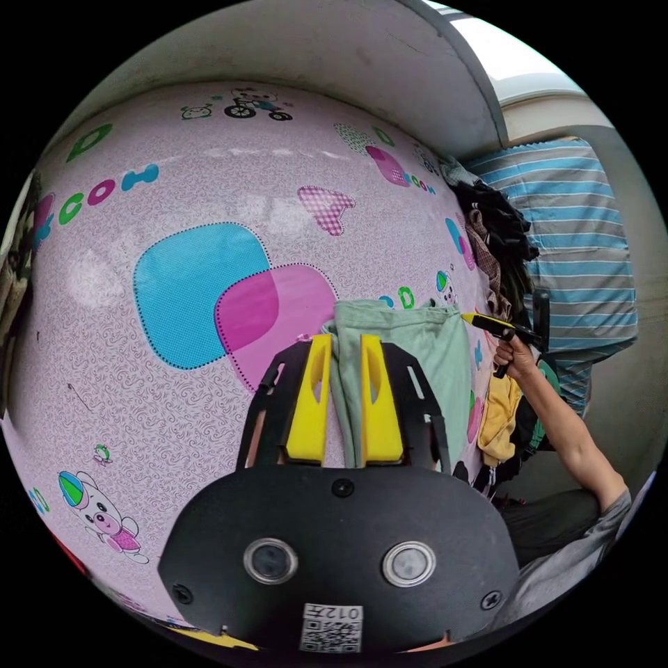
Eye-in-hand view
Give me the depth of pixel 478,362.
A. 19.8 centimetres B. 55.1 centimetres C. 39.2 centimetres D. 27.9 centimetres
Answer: B
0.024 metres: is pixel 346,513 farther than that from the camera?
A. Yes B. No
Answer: A
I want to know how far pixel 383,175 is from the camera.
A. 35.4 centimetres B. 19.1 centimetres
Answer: A
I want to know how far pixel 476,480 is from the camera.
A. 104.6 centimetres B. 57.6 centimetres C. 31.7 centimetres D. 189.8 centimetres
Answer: B
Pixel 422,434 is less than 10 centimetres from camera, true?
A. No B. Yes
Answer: B
